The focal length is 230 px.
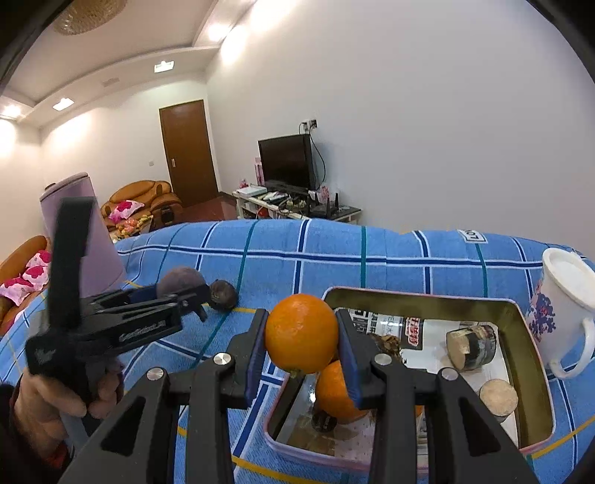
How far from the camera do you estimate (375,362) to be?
7.4 centimetres

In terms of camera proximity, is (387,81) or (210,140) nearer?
(387,81)

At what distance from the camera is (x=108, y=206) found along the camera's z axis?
2.65 metres

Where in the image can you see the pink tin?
[536,376]

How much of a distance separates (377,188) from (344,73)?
826 millimetres

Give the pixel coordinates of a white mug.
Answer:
[561, 308]

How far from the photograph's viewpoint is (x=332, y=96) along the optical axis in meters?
1.30

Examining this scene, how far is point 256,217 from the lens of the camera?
2211mm

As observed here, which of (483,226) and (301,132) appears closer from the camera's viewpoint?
(483,226)

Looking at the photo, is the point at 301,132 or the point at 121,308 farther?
the point at 301,132

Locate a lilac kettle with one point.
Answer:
(102, 254)

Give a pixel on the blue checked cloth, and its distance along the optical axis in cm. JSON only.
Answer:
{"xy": [298, 253], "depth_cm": 28.5}

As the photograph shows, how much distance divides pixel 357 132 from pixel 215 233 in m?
1.32

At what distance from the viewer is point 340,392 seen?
12.8 centimetres

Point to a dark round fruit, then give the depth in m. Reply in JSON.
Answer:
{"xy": [222, 294], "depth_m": 0.261}

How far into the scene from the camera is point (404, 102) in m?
0.93

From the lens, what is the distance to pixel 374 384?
0.07 meters

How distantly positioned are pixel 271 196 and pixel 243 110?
4.698 ft

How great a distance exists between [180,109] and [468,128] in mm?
4479

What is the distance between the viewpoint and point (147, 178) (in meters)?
3.36

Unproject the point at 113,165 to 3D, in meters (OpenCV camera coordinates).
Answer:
(-3.383, -1.650, 2.859)

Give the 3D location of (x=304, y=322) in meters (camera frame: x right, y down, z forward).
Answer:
(0.002, 0.029, 0.098)
